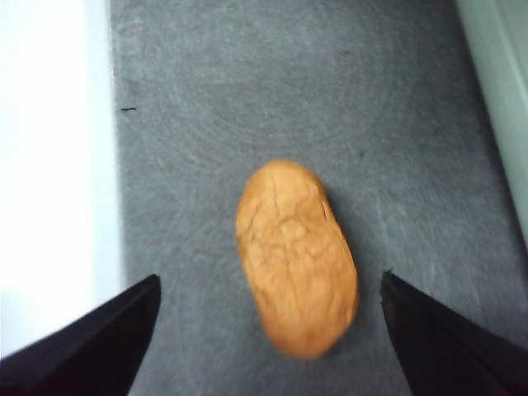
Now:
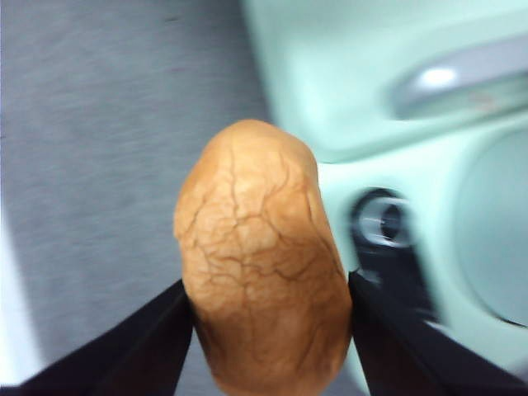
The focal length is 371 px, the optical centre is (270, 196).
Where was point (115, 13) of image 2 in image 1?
out of view
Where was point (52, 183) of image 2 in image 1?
[185, 169]
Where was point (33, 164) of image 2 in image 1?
[167, 143]
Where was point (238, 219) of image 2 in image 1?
moved
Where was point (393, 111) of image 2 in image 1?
out of view
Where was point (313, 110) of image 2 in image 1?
out of view
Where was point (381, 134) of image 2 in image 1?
out of view
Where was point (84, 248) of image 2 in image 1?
[208, 259]
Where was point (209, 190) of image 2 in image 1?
moved
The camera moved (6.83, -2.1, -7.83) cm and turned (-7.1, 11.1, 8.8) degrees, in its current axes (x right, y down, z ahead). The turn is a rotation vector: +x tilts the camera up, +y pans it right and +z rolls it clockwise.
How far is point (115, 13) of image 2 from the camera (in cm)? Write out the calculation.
Match in image 1: out of view, so can't triangulate
Depth ≈ 30.2 cm
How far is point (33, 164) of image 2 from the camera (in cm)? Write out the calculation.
Match in image 1: (167, 143)
Lens distortion: small
Corrected for the turn = (167, 143) rotated by (7.1, -11.1, -8.8) degrees = (69, 113)
Shift in y = 113 − 164 = -51 px
Pixels from centre = 113 − 196 = -83 px
Depth = (focal length × move down − pixels from centre × move ahead) / shift = (371 × (-2.1) − (-83) × (-7.83)) / (-51) = (-779.1 − 649.89) / (-51) = -1428.99 / (-51) = 28.0 cm
